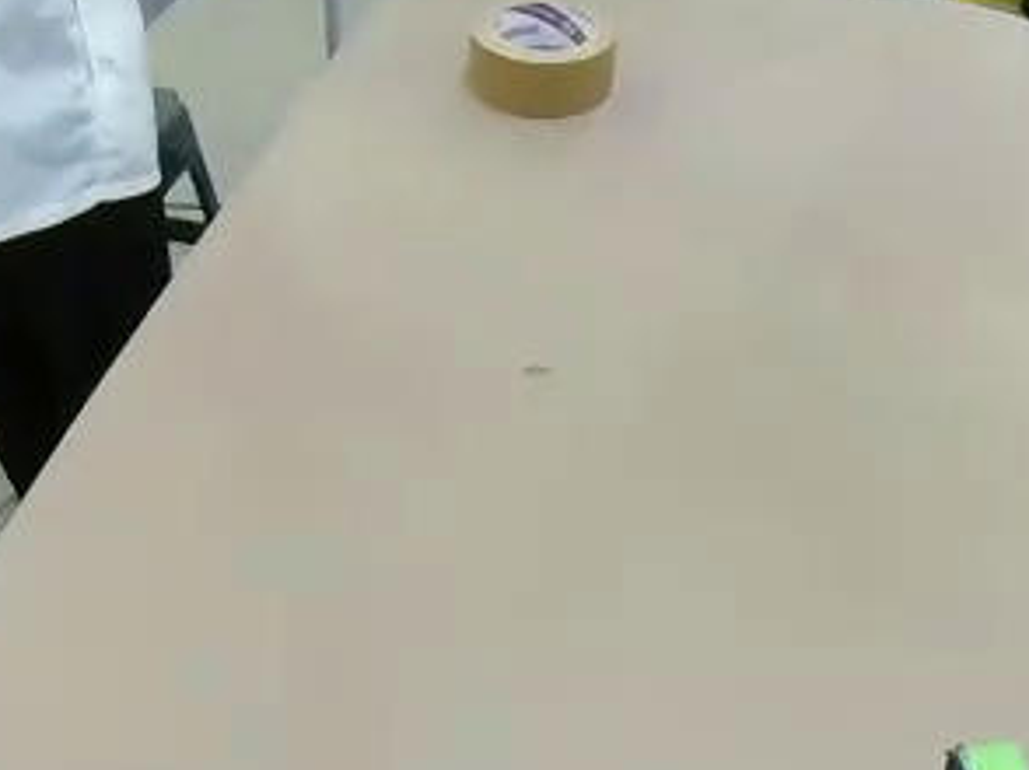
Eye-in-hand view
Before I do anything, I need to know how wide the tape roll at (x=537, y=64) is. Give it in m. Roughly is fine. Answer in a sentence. Width-wise, the tape roll at (x=537, y=64) comes in at 0.10 meters.
